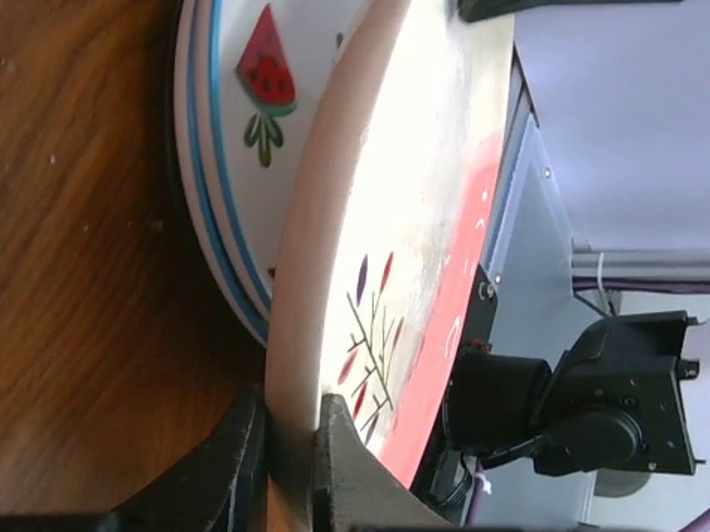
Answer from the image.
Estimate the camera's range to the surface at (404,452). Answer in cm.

~23.2 centimeters

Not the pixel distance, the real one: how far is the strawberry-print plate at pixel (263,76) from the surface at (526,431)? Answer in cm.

~24.6 centimeters

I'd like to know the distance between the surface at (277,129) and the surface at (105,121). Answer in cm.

~5.7 centimeters

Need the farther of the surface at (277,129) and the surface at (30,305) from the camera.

the surface at (277,129)

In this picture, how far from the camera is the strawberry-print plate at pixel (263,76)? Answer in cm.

~19.9 centimeters

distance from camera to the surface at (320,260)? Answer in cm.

~10.9 centimeters

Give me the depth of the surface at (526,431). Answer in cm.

~33.4 centimeters

